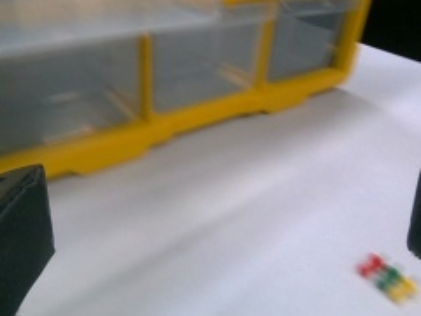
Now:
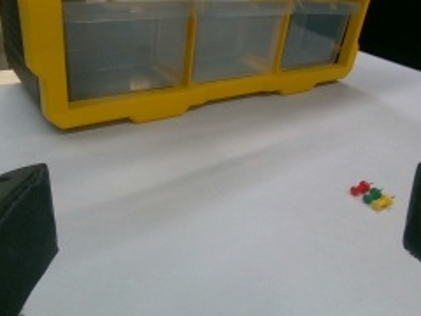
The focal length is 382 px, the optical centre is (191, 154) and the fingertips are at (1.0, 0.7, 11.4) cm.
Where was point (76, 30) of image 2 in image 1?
out of view
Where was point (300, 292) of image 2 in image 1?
out of view
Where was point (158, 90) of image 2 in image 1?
[109, 129]
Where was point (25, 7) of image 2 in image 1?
out of view
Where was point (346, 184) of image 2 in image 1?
[353, 258]
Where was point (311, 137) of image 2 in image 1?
[305, 180]
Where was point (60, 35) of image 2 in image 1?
out of view
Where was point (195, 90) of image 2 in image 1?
[157, 125]
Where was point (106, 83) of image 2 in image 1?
[35, 129]
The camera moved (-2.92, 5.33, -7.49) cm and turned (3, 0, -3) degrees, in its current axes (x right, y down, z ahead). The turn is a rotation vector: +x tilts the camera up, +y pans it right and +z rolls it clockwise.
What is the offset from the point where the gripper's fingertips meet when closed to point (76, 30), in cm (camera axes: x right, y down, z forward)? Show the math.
Same point in image 1: out of view, so can't triangulate
Estimated depth: about 29.0 cm
Right of the camera = (x - centre x) * depth / focal length = (76 - 191) * 29.0 / 382 = -8.7 cm
Down from the camera = (y - centre y) * depth / focal length = (30 - 154) * 29.0 / 382 = -9.4 cm
From the fingertips = (right, down, depth) - fingertips = (-8.7, -9.4, 29.0) - (1.0, 0.7, 11.4) = (-9.7, -10.1, 17.6) cm
Is that point where the fingertips would close? no
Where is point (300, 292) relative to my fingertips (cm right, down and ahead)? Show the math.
Same point in image 1: out of view, so can't triangulate
Estimated depth: about 20.1 cm
Right of the camera = (x - centre x) * depth / focal length = (300 - 191) * 20.1 / 382 = 5.7 cm
Down from the camera = (y - centre y) * depth / focal length = (292 - 154) * 20.1 / 382 = 7.3 cm
From the fingertips = (right, down, depth) - fingertips = (5.7, 7.3, 20.1) - (1.0, 0.7, 11.4) = (4.7, 6.6, 8.7) cm
Is that point where the fingertips would close? no
